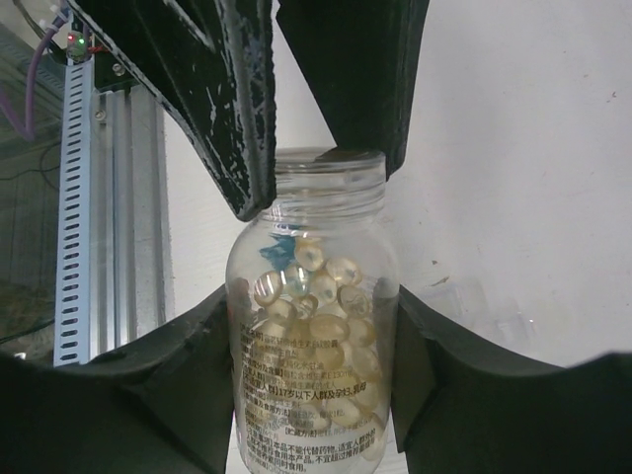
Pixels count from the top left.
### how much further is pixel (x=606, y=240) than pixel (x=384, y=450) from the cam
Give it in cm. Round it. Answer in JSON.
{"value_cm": 17}

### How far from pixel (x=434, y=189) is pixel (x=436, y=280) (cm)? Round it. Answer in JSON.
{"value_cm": 8}

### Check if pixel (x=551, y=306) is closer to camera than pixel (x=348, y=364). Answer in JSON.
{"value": false}

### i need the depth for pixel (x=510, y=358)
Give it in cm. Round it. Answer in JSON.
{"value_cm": 7}

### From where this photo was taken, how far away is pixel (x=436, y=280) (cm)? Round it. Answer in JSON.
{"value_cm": 31}

